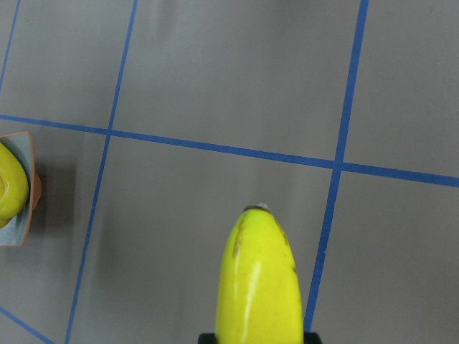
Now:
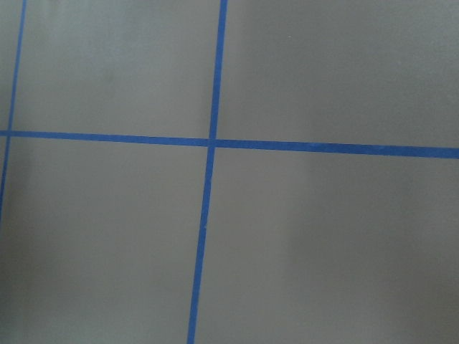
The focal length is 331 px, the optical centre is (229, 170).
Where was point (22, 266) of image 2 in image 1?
[114, 263]
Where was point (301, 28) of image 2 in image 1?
[454, 54]
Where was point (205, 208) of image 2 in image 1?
[325, 230]
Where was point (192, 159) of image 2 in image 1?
[313, 178]
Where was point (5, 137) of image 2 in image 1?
[105, 135]
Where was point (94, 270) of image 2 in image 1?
[193, 278]
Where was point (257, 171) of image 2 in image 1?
[390, 199]
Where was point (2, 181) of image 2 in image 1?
[99, 178]
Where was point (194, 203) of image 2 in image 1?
[313, 224]
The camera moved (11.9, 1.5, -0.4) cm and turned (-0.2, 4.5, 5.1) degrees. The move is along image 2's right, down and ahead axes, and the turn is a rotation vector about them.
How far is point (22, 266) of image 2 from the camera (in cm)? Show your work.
Same point in image 1: (114, 263)
Lens distortion: small
With the camera's turn undone = (114, 263) rotated by (0.2, -4.5, -5.1) degrees = (93, 276)
Parallax in x = 93 − 22 = 71 px
Pixels from centre = 93 − 229 = -136 px
Depth = (focal length × move right − pixels from centre × move ahead) ÷ parallax = (331 × 11.9 − (-136) × (-0.4)) ÷ 71 = (3938.9 − 54.4) ÷ 71 = 3884.5 ÷ 71 = 54.7 cm
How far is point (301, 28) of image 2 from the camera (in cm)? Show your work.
Same point in image 1: (454, 54)
Lens distortion: small
With the camera's turn undone = (454, 54) rotated by (0.2, -4.5, -5.1) degrees = (408, 41)
Parallax in x = 408 − 301 = 107 px
Pixels from centre = 408 − 229 = 179 px
Depth = (focal length × move right − pixels from centre × move ahead) ÷ parallax = (331 × 11.9 − 179 × (-0.4)) ÷ 107 = (3938.9 − (-71.6)) ÷ 107 = 4010.5 ÷ 107 = 37.5 cm
